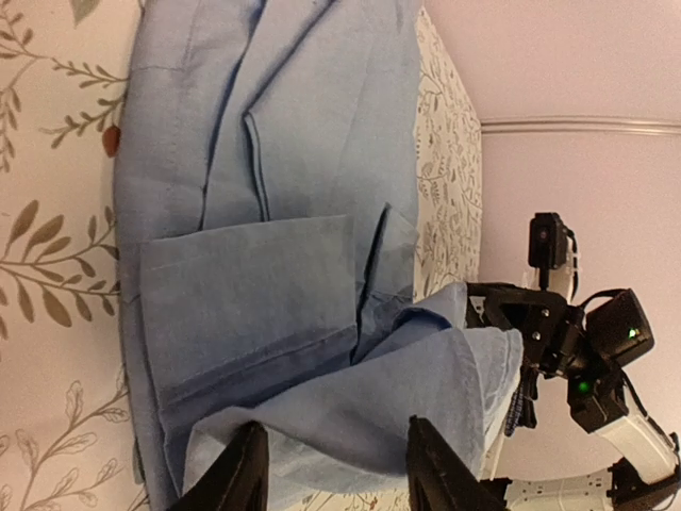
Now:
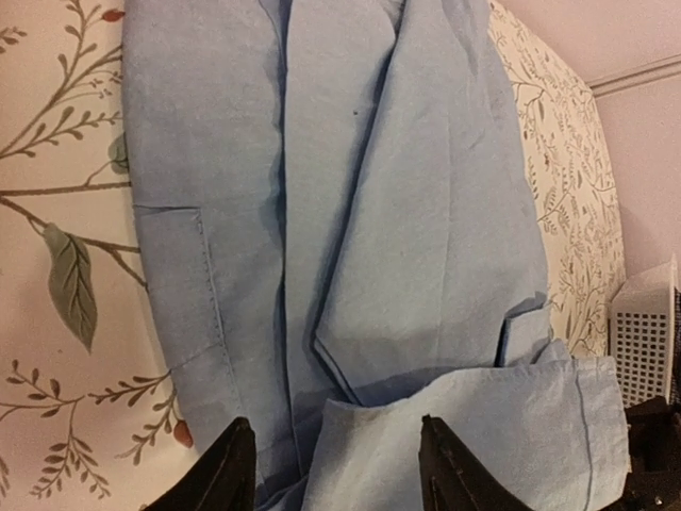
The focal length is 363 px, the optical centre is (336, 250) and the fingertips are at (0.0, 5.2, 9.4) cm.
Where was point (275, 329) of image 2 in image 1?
[224, 86]
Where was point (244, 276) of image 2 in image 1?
[217, 38]
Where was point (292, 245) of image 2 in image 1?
[255, 40]
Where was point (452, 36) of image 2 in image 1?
[393, 2]
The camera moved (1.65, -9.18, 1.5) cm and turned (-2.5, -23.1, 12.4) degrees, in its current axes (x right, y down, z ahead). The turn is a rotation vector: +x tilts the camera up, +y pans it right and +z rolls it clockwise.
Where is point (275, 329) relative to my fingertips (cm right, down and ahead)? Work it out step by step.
Match in image 1: (224, 86)
Lens distortion: significant, but it mostly cancels in the depth
Corrected for the turn = (224, 86) rotated by (2.5, 23.1, -12.4) degrees = (339, 88)
Shift in y = 88 - 329 = -241 px
Pixels from centre = 88 - 250 = -162 px
Depth = (focal length · move down - pixels from centre · move ahead) / shift = (363 · (-9.18) - (-162) · 1.5) / (-241) = (-3332.34 - (-243)) / (-241) = -3089.34 / (-241) = 12.8 cm
Right of the camera = (x - centre x) · depth / focal length = (275 - 336) · 12.8 / 363 = -2.2 cm
Down from the camera = (y - centre y) · depth / focal length = (329 - 250) · 12.8 / 363 = 2.8 cm
Offset = (right, down, depth) - fingertips = (-2.2, 2.8, 12.8) - (0.0, 5.2, 9.4) = (-2.2, -2.4, 3.4) cm
Is that point where the fingertips would close? no
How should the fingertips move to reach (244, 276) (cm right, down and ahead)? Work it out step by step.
Match in image 1: (217, 38)
Lens distortion: too large to triangulate
Estimated depth ≈ 11.7 cm
Right of the camera = (x - centre x) · depth / focal length = (244 - 336) · 11.7 / 363 = -3.0 cm
Down from the camera = (y - centre y) · depth / focal length = (276 - 250) · 11.7 / 363 = 0.8 cm
Offset = (right, down, depth) - fingertips = (-3.0, 0.8, 11.7) - (0.0, 5.2, 9.4) = (-3.0, -4.4, 2.3) cm
Is that point where the fingertips would close? no
